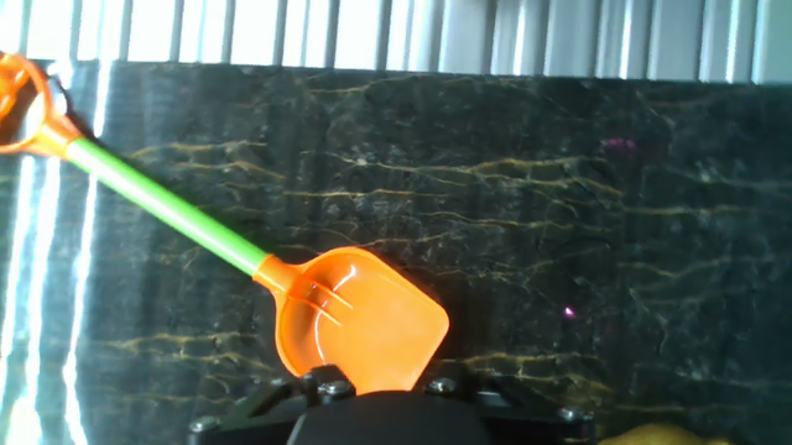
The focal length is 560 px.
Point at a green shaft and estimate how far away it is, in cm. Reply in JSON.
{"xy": [141, 190], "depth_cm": 41.3}
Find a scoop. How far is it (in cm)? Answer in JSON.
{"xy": [359, 322], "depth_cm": 42.3}
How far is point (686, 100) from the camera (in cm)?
42.5
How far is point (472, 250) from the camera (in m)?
0.427
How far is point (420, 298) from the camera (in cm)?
41.3
